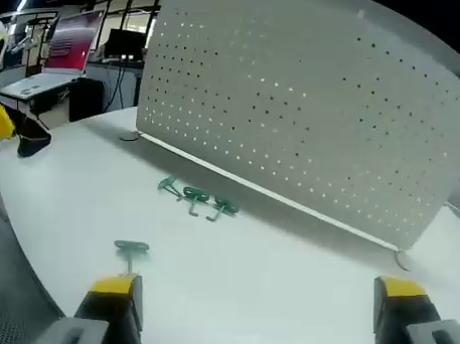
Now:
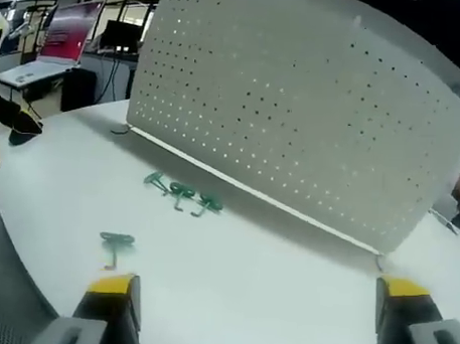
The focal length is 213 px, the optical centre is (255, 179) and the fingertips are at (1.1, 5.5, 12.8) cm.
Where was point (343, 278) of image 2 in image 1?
[363, 276]
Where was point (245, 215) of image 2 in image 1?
[261, 217]
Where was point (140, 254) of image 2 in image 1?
[154, 261]
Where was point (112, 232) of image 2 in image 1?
[126, 240]
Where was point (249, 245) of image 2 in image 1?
[266, 247]
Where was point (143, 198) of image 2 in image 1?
[156, 205]
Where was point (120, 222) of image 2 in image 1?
[134, 230]
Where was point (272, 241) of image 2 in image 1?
[290, 242]
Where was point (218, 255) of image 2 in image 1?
[236, 259]
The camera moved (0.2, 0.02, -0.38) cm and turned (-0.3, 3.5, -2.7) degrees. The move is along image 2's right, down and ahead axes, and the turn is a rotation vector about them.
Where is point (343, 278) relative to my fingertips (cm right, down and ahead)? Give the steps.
Match in image 1: (363, 276)
Lens distortion: too large to triangulate
Depth by eye ≈ 30.9 cm
Right of the camera ≈ 14.8 cm
Down from the camera ≈ 16.6 cm
From the fingertips = (right, down, depth) − fingertips = (14.8, 16.6, 30.9) − (1.1, 5.5, 12.8) = (13.7, 11.1, 18.1) cm
Between the fingers? no
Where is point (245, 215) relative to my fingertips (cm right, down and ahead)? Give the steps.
Match in image 1: (261, 217)
Lens distortion: small
With the camera's turn undone = (261, 217) rotated by (0.3, -3.5, 2.7) degrees = (246, 216)
Shift in x = 246 − 245 = 1 px, too small to triangulate
Depth by eye ≈ 36.1 cm
Right of the camera = (x − centre x) × depth ÷ focal length = (245 − 255) × 36.1 ÷ 213 = -1.7 cm
Down from the camera = (y − centre y) × depth ÷ focal length = (215 − 179) × 36.1 ÷ 213 = 6.1 cm
From the fingertips = (right, down, depth) − fingertips = (-1.7, 6.1, 36.1) − (1.1, 5.5, 12.8) = (-2.8, 0.6, 23.3) cm
Between the fingers? no
